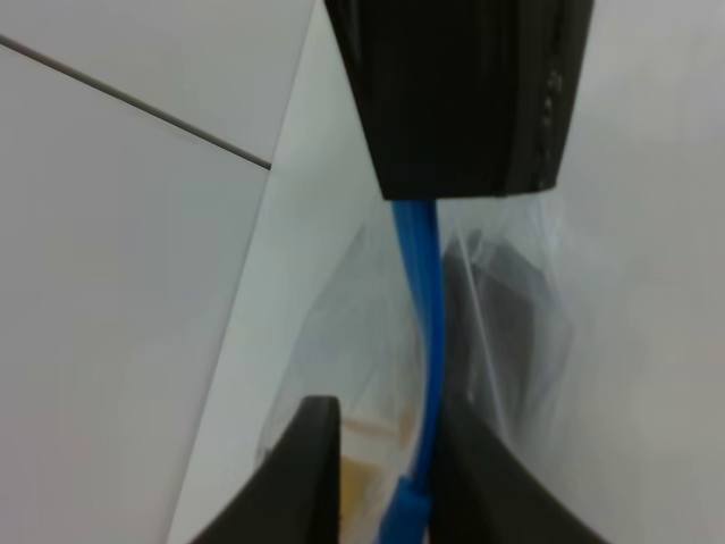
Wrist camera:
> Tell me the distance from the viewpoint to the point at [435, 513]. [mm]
The point at [435, 513] sits about 120 millimetres away.
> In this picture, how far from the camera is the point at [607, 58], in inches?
Depth: 12.2 inches.
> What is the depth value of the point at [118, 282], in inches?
About 18.0 inches from the camera.
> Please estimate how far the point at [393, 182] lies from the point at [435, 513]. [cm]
Close to 6.0 centimetres.
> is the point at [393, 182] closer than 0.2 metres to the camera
Yes
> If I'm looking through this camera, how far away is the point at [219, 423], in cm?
About 48.0 centimetres from the camera.
